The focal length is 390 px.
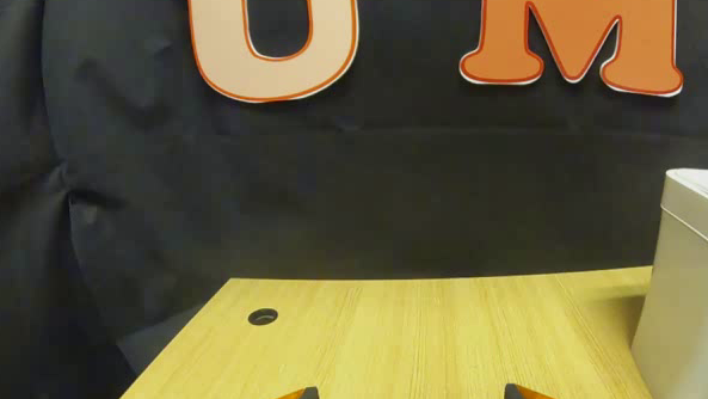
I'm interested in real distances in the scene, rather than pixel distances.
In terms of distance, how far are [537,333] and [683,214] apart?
297 mm

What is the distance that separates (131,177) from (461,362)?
57.8cm

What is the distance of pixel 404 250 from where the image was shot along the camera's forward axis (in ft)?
2.02

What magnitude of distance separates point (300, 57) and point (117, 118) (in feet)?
0.98

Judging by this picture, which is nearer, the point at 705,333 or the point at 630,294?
the point at 705,333

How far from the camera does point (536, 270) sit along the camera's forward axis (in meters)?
0.60

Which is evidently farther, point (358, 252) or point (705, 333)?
point (358, 252)

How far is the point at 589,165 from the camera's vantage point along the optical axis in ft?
1.61

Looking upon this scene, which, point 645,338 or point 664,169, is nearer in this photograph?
point 645,338

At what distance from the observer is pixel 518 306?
1.806 ft

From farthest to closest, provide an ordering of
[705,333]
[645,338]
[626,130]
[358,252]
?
[358,252] > [626,130] > [645,338] > [705,333]

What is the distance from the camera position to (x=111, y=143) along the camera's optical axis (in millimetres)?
498

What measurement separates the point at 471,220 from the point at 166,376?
0.53 meters

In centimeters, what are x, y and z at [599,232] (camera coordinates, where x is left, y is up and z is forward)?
(-40.8, -5.6, 54.0)

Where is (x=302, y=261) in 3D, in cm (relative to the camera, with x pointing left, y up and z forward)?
(9.2, -12.0, 65.6)

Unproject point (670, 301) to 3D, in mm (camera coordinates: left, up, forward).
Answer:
(-352, -125, 306)

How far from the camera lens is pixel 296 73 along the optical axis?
494mm

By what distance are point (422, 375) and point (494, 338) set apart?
13.2 centimetres

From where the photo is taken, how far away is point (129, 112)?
1.652 feet

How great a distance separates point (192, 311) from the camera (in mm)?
644

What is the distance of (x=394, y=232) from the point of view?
600 millimetres

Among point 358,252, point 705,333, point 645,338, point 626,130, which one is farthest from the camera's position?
point 358,252

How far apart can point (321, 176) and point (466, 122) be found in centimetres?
22.8
